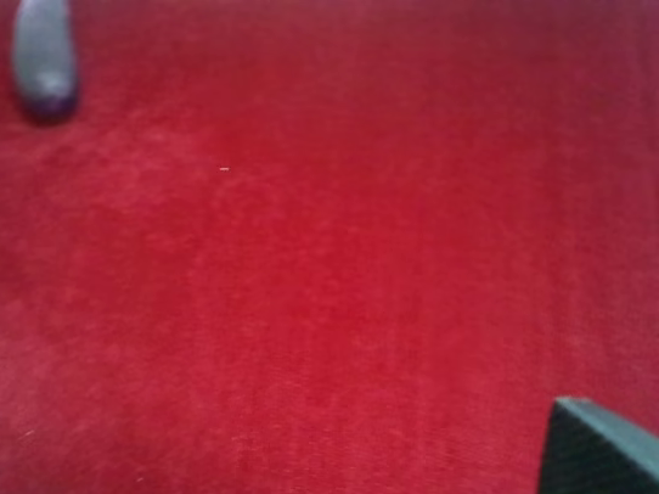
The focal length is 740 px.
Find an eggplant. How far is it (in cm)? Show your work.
Location: (43, 55)
Edge pixels: (11, 61), (75, 57)
Size in pixels = sqrt((75 - 11)**2 + (61 - 57)**2) = 64 px
True size ~ 4.3 cm
Depth = focal length * true size / size in pixels = 740 * 4.3 / 64 = 49.7 cm
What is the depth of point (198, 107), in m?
0.521
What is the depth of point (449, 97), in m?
0.508
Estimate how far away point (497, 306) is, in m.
0.418
